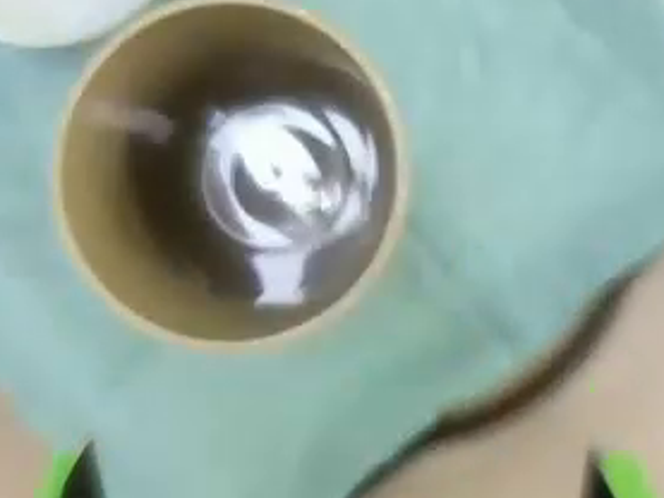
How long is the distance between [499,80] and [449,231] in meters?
0.07

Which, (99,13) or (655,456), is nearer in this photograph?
(99,13)

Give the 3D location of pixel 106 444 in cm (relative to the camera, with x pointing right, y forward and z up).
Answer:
(-10.1, 37.7, -8.8)

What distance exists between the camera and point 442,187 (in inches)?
14.19

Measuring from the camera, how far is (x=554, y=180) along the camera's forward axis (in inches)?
14.04

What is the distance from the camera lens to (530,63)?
0.36 m

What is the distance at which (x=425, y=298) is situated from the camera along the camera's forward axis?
1.210 feet

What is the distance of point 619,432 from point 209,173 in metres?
0.21

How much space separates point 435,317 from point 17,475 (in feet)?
0.68

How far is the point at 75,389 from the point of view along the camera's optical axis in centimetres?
37.5

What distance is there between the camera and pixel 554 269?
14.04 inches

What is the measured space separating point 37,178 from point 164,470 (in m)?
0.14

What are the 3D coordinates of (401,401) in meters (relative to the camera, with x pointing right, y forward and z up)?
(0.030, 0.366, -0.065)

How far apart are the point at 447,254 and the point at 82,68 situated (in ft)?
0.57

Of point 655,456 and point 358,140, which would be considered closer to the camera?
point 358,140

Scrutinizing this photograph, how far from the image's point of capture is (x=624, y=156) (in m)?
0.35

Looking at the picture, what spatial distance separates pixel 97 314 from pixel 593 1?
25.1cm

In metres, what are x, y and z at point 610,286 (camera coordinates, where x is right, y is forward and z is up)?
(0.116, 0.351, -0.016)

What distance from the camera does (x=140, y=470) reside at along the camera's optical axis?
1.235 feet

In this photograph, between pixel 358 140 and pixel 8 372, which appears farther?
pixel 8 372

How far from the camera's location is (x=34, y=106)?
35.8 centimetres
